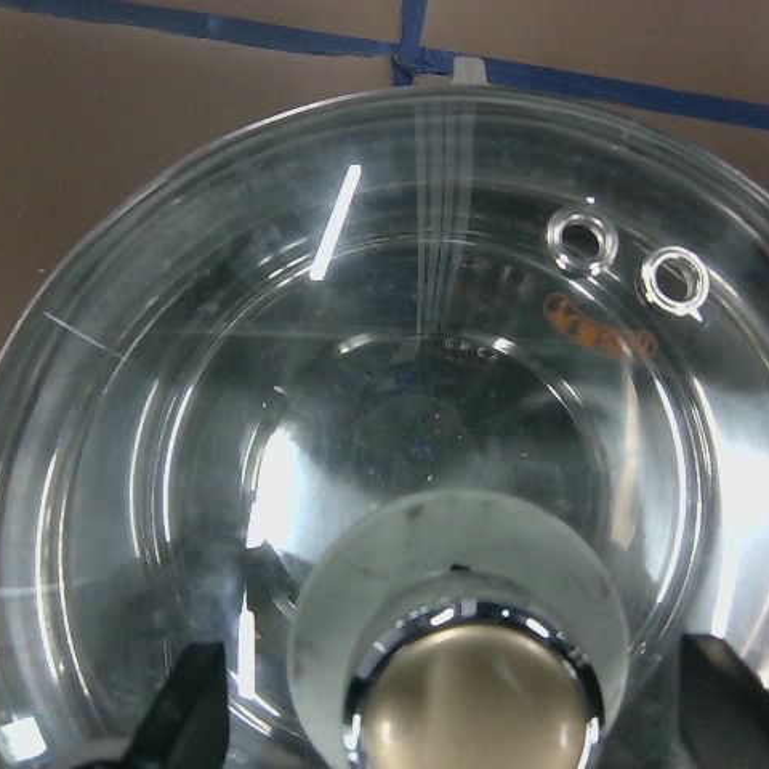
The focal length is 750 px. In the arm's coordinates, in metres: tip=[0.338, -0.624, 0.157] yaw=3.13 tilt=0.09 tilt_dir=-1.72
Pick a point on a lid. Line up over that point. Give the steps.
Lid: pixel (383, 297)
Spot straight below the gripper: (447, 652)
Gap right in the picture ~ -0.012 m
Gap up in the picture ~ 0.086 m
Picture right, in the arm's axes = (cos(yaw), sin(yaw)) = (cos(3.13), sin(3.13)) = (-1.000, 0.012)
Picture up, in the arm's axes = (-sin(yaw), cos(yaw)) = (-0.012, -1.000)
Move = gap right * picture right + gap up * picture up = -0.012 * (-1.000, 0.012) + 0.086 * (-0.012, -1.000) = (0.011, -0.086) m
Target = tip + move = (0.338, -0.624) + (0.011, -0.086) = (0.349, -0.710) m
Distance to move = sqrt(0.011**2 + (-0.086)**2) = 0.087 m
Lined up before moving (within 0.02 m)? 0.087 >= 0.02, so no
